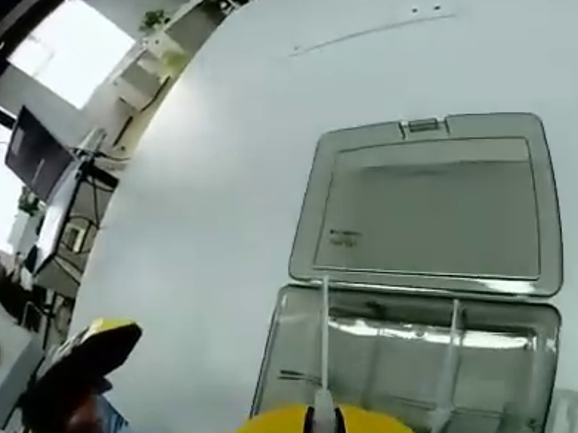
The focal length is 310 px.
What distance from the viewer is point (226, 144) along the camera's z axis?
43.0cm

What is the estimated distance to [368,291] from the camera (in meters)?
0.164

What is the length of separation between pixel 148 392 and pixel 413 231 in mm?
332

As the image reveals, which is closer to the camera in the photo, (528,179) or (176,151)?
(528,179)

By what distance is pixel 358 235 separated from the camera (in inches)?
7.65

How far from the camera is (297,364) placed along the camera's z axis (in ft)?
0.648

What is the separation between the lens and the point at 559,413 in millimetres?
96

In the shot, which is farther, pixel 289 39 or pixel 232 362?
pixel 289 39

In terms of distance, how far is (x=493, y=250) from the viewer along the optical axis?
13.9 centimetres

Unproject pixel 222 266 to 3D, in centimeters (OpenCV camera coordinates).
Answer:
(-6.8, 5.0, 31.0)

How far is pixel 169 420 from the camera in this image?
25.8cm

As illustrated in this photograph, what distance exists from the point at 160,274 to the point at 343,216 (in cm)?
27.8

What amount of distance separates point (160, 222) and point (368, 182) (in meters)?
0.344

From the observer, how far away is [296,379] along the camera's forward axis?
0.642 feet

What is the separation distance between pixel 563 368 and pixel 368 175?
180 millimetres

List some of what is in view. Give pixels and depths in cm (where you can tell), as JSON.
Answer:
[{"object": "open lid", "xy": [438, 204], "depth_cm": 17.2}, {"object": "clear plastic box", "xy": [488, 404]}, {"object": "thin clear divider", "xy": [324, 345]}]

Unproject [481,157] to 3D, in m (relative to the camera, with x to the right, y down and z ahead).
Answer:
(0.118, -0.042, 0.167)
